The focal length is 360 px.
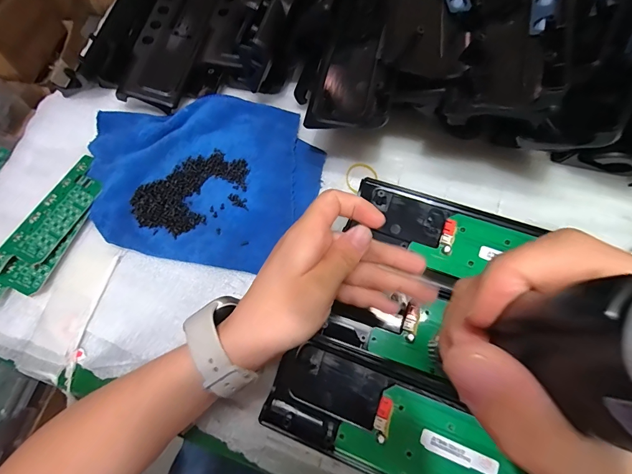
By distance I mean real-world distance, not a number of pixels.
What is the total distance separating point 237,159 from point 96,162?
146 millimetres

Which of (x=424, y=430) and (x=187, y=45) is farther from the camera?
(x=187, y=45)

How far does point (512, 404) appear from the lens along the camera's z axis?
0.104 metres

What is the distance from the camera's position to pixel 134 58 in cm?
36.7

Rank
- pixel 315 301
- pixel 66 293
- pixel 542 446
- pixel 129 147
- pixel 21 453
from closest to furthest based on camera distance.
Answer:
pixel 542 446
pixel 315 301
pixel 21 453
pixel 66 293
pixel 129 147

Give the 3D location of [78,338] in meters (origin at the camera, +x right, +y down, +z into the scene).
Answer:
(-0.207, 0.087, 0.306)

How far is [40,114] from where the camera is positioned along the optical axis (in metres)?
0.373

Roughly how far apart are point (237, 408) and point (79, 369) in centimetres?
14.2

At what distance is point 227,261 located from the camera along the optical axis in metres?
0.319

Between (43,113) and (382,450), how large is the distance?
1.514ft

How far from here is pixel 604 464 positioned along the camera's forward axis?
103 mm

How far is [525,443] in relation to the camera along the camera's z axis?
10.2 centimetres

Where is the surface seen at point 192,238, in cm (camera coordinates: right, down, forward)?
(-11.3, 0.0, 32.3)

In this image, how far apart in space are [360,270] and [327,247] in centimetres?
3.1

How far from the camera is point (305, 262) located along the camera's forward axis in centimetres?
21.6

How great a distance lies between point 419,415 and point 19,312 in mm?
349

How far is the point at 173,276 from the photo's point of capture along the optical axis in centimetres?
31.8

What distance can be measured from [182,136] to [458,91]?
25.6 centimetres

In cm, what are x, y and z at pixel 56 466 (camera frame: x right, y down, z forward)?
(-17.3, 15.2, 24.0)

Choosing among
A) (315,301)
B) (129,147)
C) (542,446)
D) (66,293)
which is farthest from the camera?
(129,147)

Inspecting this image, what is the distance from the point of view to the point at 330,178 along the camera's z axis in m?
0.338

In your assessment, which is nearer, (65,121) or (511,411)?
(511,411)

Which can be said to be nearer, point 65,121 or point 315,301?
point 315,301
